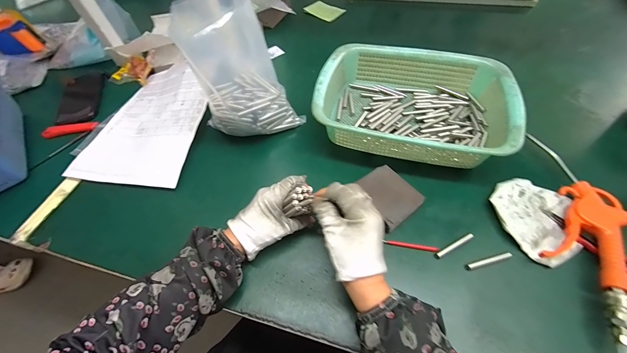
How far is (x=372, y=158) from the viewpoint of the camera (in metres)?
0.45

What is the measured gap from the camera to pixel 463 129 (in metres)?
0.44

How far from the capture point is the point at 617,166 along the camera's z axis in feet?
1.50

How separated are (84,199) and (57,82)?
0.44m

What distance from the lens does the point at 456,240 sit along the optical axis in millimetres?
357

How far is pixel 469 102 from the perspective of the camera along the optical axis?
0.48 metres

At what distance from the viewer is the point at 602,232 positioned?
324mm

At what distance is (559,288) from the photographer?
0.32m

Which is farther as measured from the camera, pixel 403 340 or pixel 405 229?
pixel 405 229

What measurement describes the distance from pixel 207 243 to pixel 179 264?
38mm

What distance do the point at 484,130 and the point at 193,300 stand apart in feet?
1.59

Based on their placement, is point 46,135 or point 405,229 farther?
point 46,135

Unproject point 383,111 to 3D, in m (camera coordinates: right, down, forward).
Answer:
(0.127, -0.118, 0.487)

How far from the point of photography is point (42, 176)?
0.50 metres

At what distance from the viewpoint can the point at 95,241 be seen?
401 mm

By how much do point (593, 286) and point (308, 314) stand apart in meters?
0.34

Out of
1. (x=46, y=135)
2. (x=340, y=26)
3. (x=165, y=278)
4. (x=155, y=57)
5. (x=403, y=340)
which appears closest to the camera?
(x=403, y=340)

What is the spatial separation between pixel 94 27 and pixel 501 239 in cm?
87.5

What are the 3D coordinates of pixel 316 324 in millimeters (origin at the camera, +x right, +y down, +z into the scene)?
(4, 173, 315)

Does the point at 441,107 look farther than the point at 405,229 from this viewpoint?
Yes

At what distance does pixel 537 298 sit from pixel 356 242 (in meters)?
0.23

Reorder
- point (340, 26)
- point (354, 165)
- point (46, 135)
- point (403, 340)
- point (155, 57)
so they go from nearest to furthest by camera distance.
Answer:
point (403, 340) → point (354, 165) → point (46, 135) → point (155, 57) → point (340, 26)

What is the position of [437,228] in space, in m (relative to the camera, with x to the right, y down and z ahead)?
(0.170, 0.071, 0.370)
